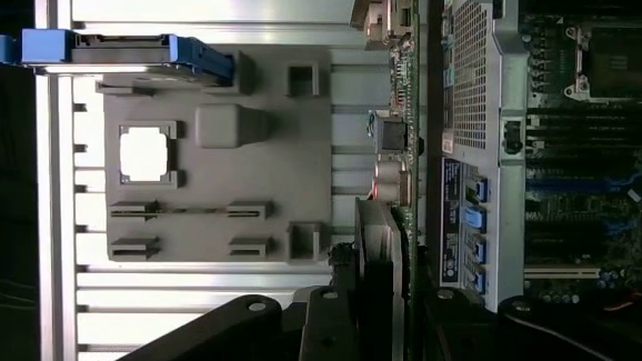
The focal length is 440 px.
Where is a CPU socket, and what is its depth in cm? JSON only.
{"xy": [618, 57], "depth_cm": 40.8}
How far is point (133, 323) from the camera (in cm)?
43.5
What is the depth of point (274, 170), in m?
0.424
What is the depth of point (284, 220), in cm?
42.6
